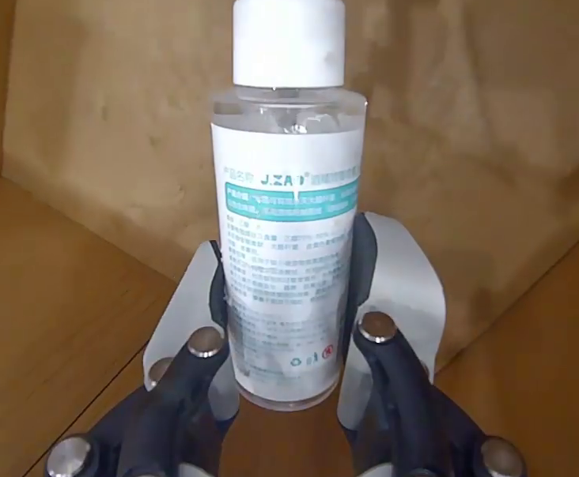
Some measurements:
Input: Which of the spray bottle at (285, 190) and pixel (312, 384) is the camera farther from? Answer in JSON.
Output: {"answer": "pixel (312, 384)"}
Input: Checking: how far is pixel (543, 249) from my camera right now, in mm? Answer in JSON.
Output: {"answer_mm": 169}
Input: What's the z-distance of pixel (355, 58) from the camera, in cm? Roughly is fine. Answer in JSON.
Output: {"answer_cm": 16}
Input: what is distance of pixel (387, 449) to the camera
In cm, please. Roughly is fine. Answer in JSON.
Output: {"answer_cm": 7}
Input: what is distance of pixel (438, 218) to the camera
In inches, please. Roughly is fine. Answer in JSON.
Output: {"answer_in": 7}
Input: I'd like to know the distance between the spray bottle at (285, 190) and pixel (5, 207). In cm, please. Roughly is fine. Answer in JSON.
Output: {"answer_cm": 21}
